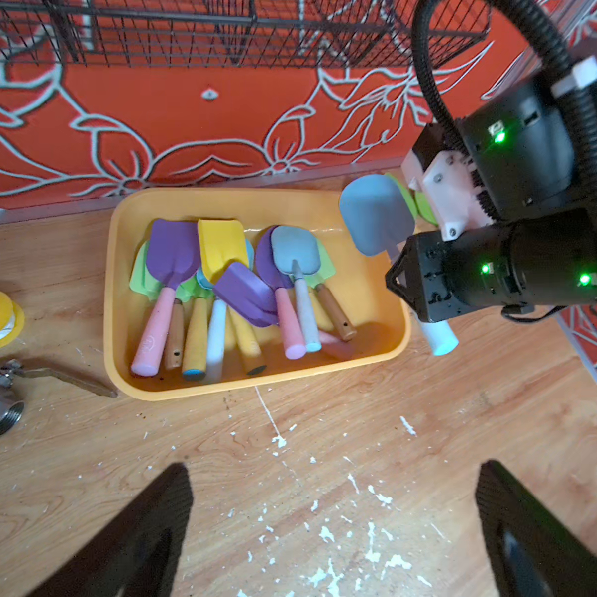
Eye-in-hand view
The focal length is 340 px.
Starting from the centre of the picture, which direction leads toward the purple shovel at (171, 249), right or left?
left
To centre the purple shovel in the shot, which way should the camera pan, left or right?
left
